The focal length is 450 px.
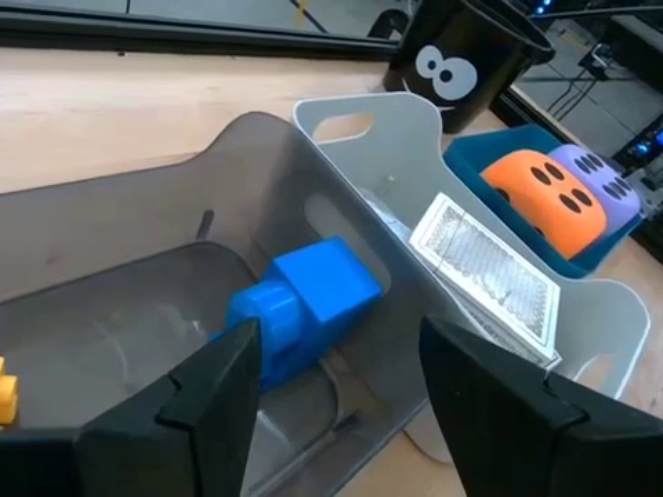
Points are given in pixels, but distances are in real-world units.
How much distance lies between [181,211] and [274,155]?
2.33 inches

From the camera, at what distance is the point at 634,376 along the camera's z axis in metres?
0.372

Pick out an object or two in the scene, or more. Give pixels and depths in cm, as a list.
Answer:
- grey rectangular bin [113, 276]: 21.2 cm

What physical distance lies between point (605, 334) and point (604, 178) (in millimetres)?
173

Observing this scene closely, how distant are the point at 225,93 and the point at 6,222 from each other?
222 millimetres

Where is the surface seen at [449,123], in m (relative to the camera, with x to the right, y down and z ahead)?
(0.125, -0.133, 0.489)

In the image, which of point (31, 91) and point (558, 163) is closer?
point (31, 91)

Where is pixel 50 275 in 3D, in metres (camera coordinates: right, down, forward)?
(-0.129, 0.012, 0.195)

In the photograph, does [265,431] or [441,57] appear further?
[441,57]

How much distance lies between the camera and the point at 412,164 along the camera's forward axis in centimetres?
33.4

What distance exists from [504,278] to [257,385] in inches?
7.85

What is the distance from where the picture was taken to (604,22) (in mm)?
945

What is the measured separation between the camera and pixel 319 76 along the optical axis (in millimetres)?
453

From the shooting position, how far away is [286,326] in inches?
6.71

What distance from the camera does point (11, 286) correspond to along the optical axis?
0.183m

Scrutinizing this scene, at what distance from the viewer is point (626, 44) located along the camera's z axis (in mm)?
893

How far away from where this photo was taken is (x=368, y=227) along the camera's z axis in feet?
0.677

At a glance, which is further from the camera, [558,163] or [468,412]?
[558,163]
